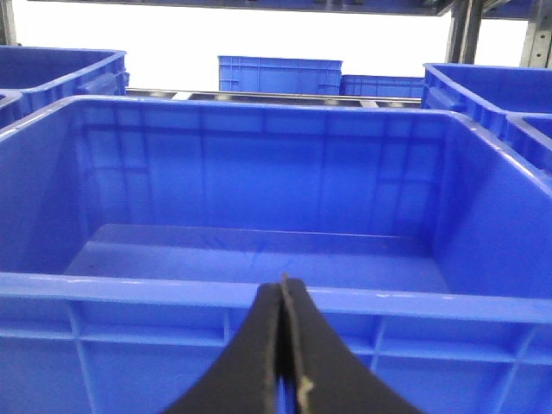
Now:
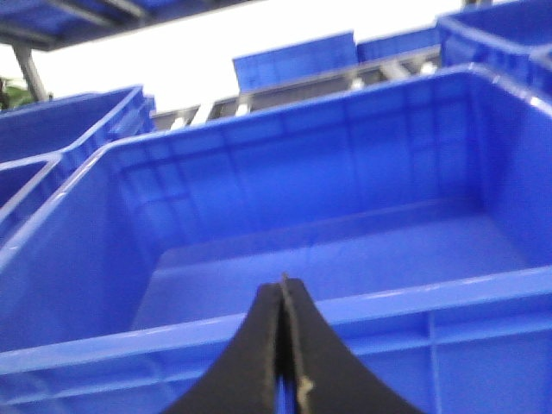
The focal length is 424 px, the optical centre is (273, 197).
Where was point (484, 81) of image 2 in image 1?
[462, 128]
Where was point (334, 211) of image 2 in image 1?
[290, 223]
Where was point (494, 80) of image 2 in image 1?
[472, 129]
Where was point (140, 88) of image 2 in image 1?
[122, 54]
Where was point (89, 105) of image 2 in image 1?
[62, 57]
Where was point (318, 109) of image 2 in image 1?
[300, 117]
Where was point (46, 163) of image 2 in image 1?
[3, 97]
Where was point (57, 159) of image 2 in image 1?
[16, 97]
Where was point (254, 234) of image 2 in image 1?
[204, 226]
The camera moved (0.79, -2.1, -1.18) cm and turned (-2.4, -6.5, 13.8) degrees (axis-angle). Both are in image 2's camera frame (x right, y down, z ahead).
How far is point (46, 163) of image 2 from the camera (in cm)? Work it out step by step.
Same point in image 1: (3, 97)
Lens distortion: small
Without the rotation = (3, 97) rotated by (2.4, 6.5, -13.8) degrees = (48, 144)
Parallax in y = 144 - 163 = -19 px
Pixels from centre = 144 - 197 = -53 px
Depth = (focal length * move down - pixels from centre * move ahead) / parallax = (424 * (-2.1) - (-53) * (-1.18)) / (-19) = (-890.4 - 62.54) / (-19) = -952.94 / (-19) = 50.2 cm
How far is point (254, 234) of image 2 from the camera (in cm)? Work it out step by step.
Same point in image 1: (204, 226)
Lens distortion: small
Without the rotation = (204, 226) rotated by (2.4, 6.5, -13.8) degrees = (259, 218)
Parallax in y = 218 - 234 = -16 px
Pixels from centre = 218 - 197 = 21 px
Depth = (focal length * move down - pixels from centre * move ahead) / parallax = (424 * (-2.1) - 21 * (-1.18)) / (-16) = (-890.4 - (-24.78)) / (-16) = -865.62 / (-16) = 54.1 cm
